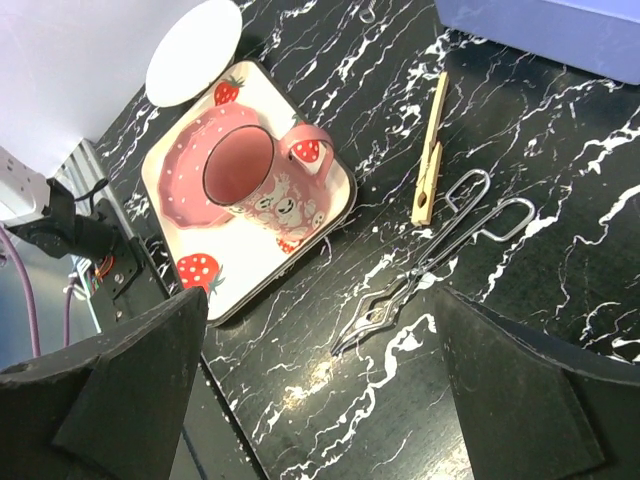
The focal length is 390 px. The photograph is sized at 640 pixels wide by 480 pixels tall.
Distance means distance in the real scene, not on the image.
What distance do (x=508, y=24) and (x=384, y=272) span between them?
27.5 centimetres

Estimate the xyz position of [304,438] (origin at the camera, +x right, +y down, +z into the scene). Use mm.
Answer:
(-19, 194, 388)

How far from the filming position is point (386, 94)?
18.59 inches

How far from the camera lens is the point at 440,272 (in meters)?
0.38

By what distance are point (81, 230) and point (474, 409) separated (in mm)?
608

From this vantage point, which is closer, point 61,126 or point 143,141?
point 143,141

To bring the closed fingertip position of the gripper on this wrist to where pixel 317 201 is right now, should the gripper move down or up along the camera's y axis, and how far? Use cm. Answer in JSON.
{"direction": "up", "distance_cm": 6.6}

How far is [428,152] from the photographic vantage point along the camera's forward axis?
1.338 feet

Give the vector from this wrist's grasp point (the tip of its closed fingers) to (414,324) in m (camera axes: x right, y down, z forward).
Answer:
(0.088, 0.057, 0.223)

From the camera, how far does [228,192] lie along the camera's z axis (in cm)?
40.2

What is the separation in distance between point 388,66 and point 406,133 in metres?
0.10

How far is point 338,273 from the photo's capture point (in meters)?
0.43

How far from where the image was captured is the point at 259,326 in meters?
0.46

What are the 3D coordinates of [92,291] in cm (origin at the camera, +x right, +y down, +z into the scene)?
(-37.3, 7.6, 62.6)

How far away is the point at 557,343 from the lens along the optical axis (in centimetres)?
9.1

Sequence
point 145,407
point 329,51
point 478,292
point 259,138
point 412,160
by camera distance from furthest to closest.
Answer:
1. point 329,51
2. point 412,160
3. point 259,138
4. point 478,292
5. point 145,407

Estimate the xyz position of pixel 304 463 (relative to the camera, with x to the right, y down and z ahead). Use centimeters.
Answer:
(-1.9, 21.4, 38.0)

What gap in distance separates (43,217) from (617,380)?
58.8 cm

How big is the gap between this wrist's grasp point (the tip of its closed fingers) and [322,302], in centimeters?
28.0

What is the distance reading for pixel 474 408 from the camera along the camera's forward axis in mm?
110

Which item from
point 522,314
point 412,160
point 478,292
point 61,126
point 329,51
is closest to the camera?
point 522,314

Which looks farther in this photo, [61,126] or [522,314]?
[61,126]

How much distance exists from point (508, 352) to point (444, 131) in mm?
372

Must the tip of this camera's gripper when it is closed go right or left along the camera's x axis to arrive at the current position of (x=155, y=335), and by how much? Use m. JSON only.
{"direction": "left", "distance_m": 0.043}

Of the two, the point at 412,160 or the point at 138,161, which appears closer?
the point at 412,160

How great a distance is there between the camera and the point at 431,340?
1.181 ft

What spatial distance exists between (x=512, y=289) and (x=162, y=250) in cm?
46.9
